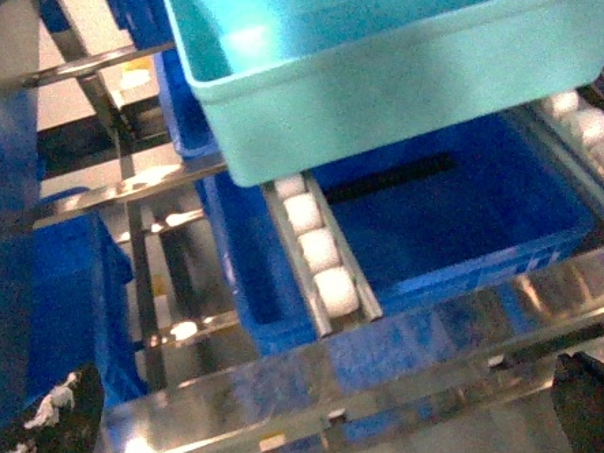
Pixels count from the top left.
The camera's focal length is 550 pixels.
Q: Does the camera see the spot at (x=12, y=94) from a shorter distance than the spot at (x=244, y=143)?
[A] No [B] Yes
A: [A]
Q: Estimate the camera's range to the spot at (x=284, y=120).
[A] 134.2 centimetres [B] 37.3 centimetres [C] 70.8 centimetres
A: [B]
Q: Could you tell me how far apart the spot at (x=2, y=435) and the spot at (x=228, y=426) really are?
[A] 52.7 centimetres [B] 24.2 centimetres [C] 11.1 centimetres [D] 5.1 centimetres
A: [B]
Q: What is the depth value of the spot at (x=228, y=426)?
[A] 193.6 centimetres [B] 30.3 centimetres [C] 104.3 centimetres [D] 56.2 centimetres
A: [B]
